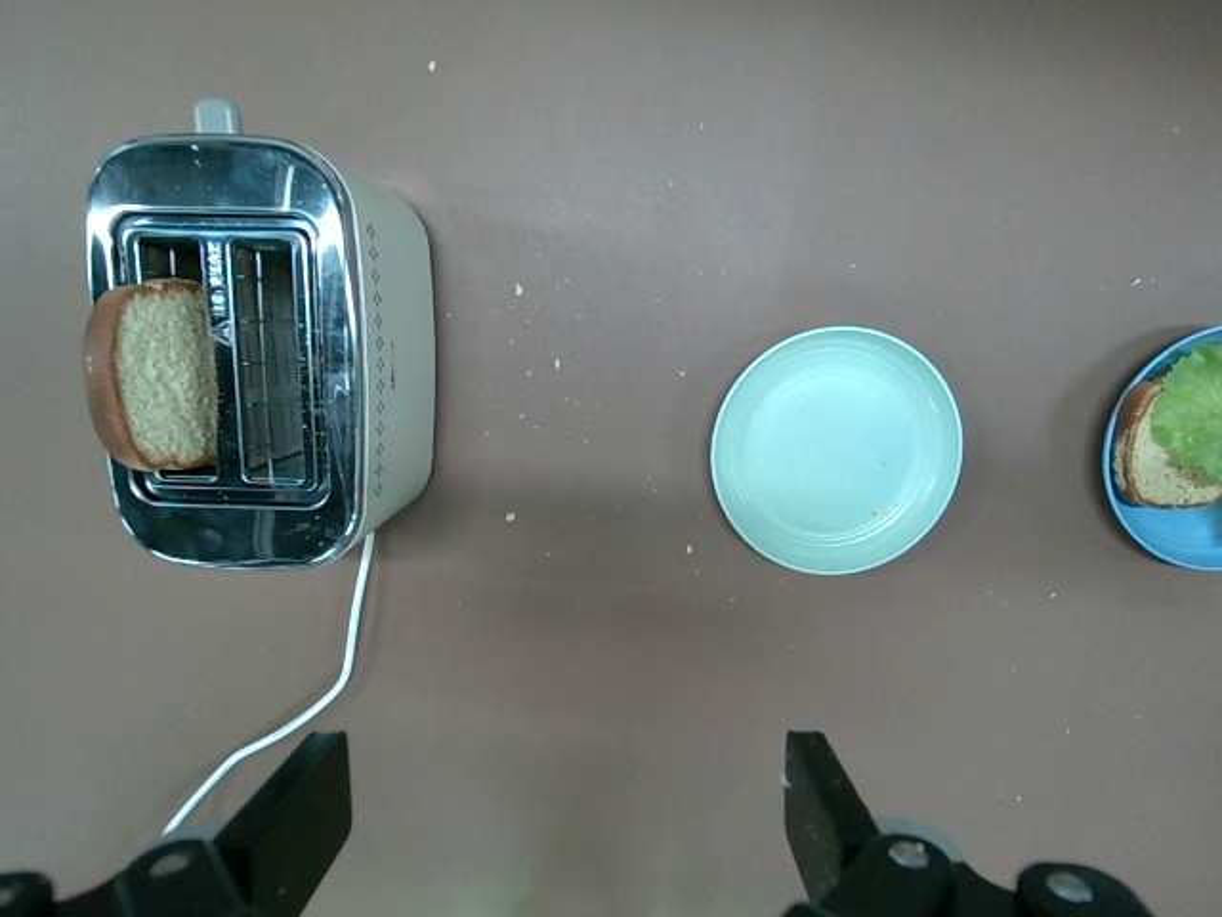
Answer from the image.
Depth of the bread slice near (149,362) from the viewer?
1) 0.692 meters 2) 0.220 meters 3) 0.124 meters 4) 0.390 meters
4
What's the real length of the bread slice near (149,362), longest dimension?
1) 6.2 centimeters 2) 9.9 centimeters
2
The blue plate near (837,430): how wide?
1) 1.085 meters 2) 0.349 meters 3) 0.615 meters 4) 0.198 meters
4
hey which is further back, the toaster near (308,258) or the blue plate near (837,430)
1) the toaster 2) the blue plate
2
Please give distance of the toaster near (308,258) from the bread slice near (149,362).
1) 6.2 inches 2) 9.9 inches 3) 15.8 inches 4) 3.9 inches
4
